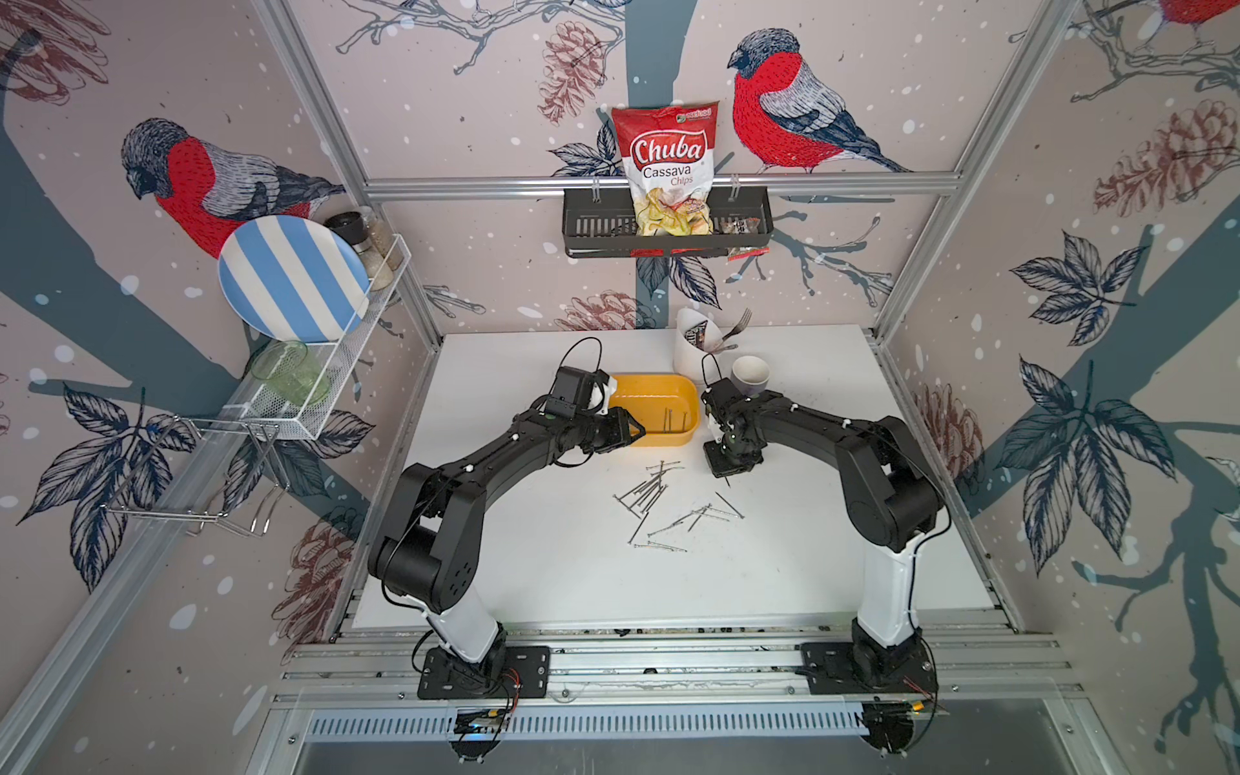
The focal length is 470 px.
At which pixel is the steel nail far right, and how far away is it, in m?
(716, 493), 0.952 m
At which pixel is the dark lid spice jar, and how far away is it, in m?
(359, 227), 0.804 m
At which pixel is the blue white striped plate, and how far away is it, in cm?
(294, 278), 73.8 cm
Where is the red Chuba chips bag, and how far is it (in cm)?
(667, 152), 81.5 cm
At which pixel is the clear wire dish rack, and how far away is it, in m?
(227, 470), 0.672 m
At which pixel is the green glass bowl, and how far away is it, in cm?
(283, 369), 70.2 cm
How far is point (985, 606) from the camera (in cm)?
82.9
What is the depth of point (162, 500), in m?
0.556
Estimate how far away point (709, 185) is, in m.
0.869
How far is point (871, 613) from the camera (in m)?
0.638
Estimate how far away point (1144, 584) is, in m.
0.635
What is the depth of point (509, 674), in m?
0.744
